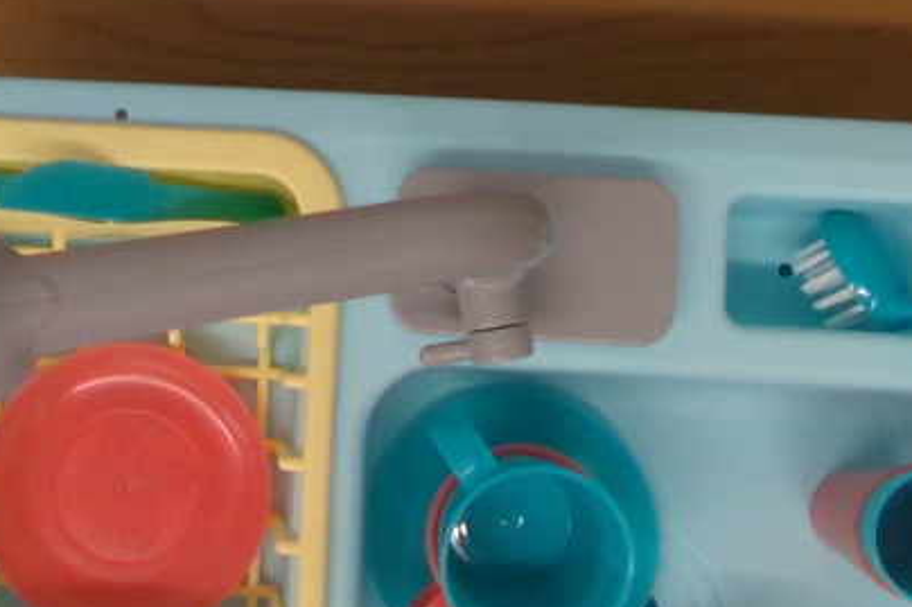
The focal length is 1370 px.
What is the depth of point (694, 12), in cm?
52.5
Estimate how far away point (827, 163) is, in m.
0.424
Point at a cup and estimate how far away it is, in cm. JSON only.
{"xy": [531, 544], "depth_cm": 45.1}
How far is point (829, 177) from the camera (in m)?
0.424
